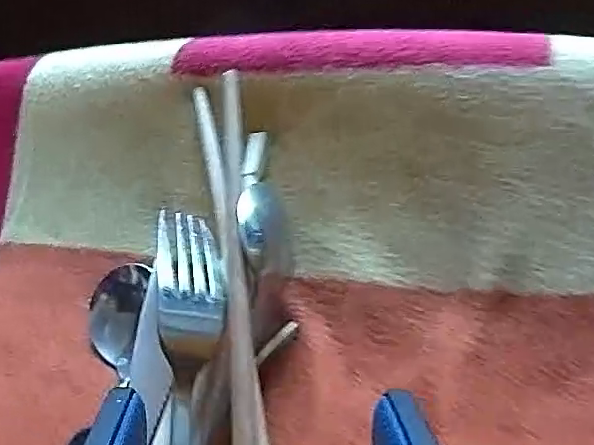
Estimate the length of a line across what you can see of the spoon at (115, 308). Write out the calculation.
Physical span ≈ 4.1 cm
Edges: (103, 361), (126, 264)
Span in the image = √((126 - 103)² + (361 - 264)²) = 100 px
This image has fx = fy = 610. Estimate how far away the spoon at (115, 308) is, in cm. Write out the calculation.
Distance from the camera = focal length × physical span / span in the image = 610 × 4.1 / 100 = 25.0 cm
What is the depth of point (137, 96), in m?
0.274
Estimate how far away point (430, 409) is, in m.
0.190
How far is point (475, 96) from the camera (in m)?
0.209
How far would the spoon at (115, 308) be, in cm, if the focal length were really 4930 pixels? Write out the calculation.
Distance from the camera = focal length × physical span / span in the image = 4930 × 4.1 / 100 = 202.1 cm
